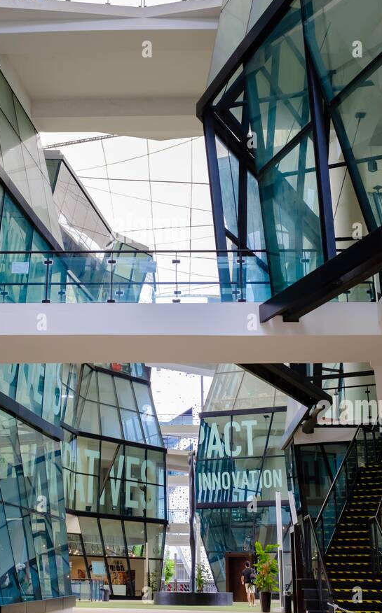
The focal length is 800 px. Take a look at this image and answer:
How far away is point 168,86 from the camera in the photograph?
24007mm

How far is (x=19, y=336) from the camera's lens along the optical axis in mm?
13309

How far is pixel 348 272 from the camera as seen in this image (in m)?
11.2

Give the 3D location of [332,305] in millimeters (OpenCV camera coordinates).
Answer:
(2336, -25, 13413)

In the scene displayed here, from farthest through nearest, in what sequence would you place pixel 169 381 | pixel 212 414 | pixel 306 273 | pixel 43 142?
pixel 169 381
pixel 212 414
pixel 43 142
pixel 306 273

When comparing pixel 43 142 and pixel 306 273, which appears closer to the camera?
pixel 306 273

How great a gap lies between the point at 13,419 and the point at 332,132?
432 inches

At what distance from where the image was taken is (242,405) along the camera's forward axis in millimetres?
38583

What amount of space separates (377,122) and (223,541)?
28.9 meters

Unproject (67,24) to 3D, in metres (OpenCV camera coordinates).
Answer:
(-3.31, -7.59, 21.04)

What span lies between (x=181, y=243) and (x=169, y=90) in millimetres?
19824

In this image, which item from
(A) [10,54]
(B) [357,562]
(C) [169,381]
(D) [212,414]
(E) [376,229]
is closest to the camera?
(E) [376,229]

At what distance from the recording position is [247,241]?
19.0 m

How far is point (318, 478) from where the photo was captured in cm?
2669

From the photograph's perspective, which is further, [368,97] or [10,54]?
[10,54]

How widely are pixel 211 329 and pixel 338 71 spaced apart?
15.0ft

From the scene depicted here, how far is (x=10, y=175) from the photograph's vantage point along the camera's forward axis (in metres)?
21.5

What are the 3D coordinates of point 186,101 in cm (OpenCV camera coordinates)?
(-13, -641, 2469)

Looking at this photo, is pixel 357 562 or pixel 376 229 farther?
pixel 357 562

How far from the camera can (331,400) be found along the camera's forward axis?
786 inches

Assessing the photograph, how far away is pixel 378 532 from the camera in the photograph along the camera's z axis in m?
15.4

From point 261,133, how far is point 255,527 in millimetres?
25177

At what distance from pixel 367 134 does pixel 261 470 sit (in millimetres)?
26864
